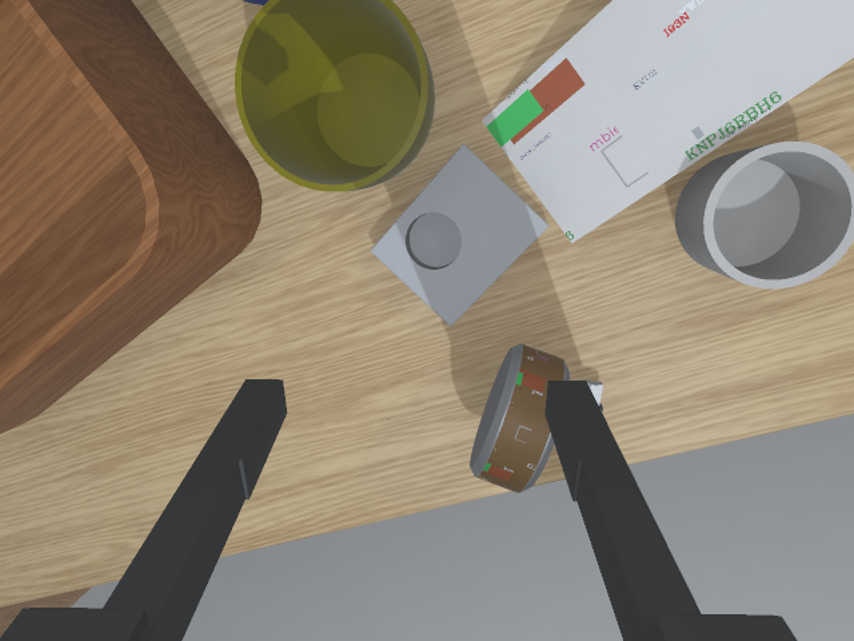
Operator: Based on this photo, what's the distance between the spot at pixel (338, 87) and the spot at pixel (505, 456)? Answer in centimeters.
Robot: 24.6
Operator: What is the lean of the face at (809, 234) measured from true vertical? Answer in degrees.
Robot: 1
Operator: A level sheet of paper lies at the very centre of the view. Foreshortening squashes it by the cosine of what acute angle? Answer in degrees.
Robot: 16
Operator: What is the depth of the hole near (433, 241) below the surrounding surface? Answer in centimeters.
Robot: 1.4
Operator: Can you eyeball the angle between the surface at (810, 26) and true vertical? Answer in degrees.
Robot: 71
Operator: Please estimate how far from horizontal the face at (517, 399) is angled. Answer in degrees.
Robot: 33
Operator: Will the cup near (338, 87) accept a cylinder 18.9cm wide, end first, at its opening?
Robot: no
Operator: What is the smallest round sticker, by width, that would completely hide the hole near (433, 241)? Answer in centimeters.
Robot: 3.6
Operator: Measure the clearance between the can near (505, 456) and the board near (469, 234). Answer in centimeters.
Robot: 3.7
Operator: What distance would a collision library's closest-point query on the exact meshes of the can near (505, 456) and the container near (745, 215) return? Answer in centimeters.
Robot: 9.5
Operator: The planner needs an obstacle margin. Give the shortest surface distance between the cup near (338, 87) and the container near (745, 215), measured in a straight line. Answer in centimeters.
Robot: 14.9
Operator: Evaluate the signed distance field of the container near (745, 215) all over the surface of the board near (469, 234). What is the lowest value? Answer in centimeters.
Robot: 7.6
